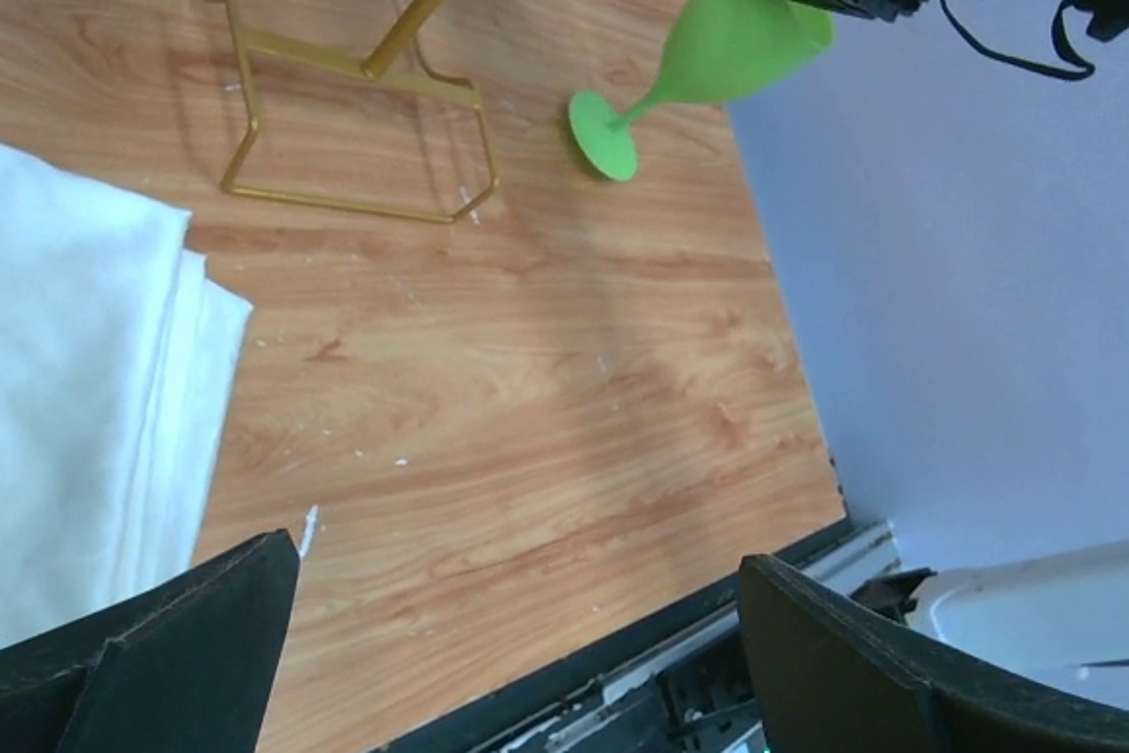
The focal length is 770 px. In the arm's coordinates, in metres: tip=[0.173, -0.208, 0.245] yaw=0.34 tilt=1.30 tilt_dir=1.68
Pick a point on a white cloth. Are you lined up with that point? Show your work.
White cloth: pixel (61, 346)
Going straight down, the gripper lands at: (163, 648)
Offset right in the picture ≈ -0.066 m
Offset up in the picture ≈ 0.111 m
Picture right, in the arm's axes = (cos(yaw), sin(yaw)) = (cos(0.34), sin(0.34)) = (0.943, 0.333)
Picture up, in the arm's axes = (-sin(yaw), cos(yaw)) = (-0.333, 0.943)
Move = offset right × picture right + offset up × picture up = -0.066 × (0.943, 0.333) + 0.111 × (-0.333, 0.943) = (-0.099, 0.083) m
Goal = tip + move = (0.173, -0.208) + (-0.099, 0.083) = (0.074, -0.125) m
Length of the move = √((-0.099)² + 0.083²) = 0.129 m
Lined up (within 0.02 m)? 0.129 ≥ 0.02, so no
